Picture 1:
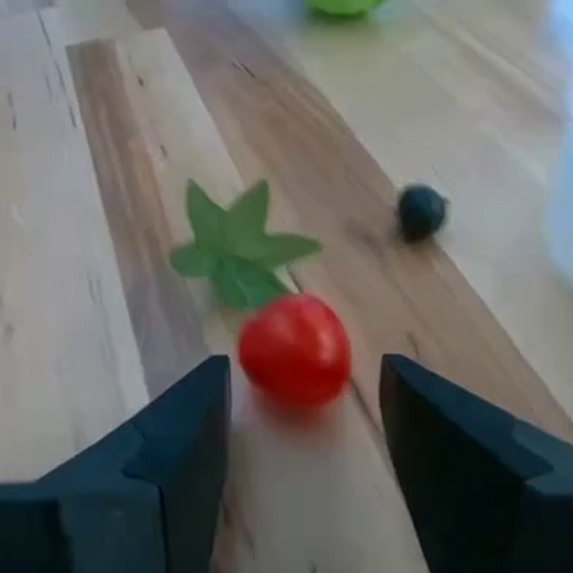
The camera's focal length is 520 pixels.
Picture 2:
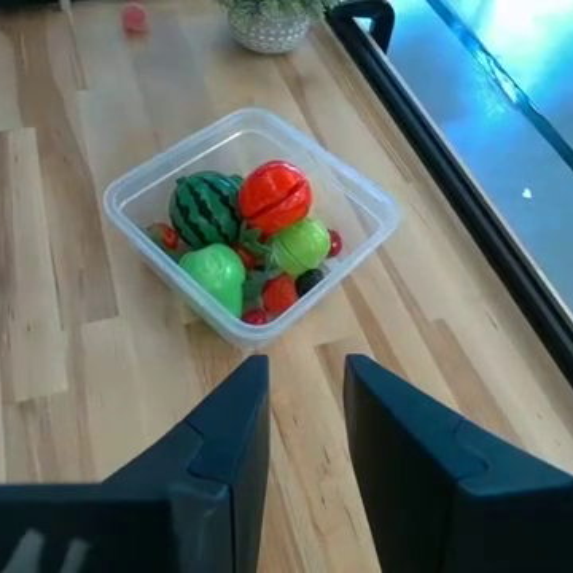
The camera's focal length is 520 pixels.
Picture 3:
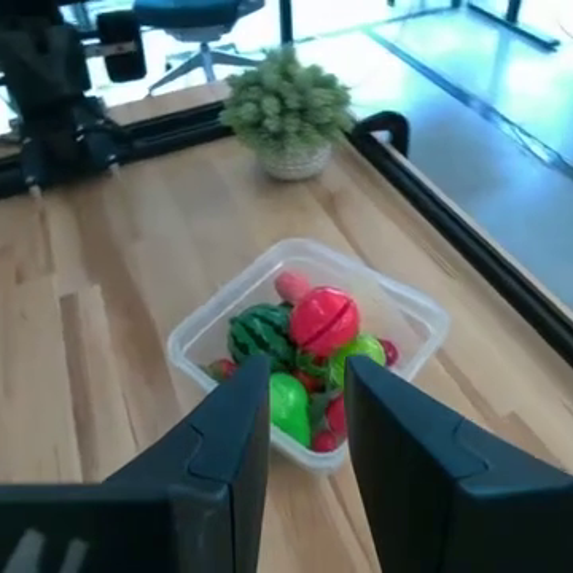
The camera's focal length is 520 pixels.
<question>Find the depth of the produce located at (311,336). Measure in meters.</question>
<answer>0.40 m</answer>
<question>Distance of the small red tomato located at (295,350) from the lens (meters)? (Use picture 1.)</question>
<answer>0.10 m</answer>
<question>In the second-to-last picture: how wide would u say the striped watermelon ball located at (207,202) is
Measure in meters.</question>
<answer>0.05 m</answer>
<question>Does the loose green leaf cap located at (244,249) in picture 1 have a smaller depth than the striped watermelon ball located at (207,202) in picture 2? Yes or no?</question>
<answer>Yes</answer>
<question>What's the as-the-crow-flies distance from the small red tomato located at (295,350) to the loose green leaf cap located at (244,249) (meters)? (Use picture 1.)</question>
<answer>0.05 m</answer>
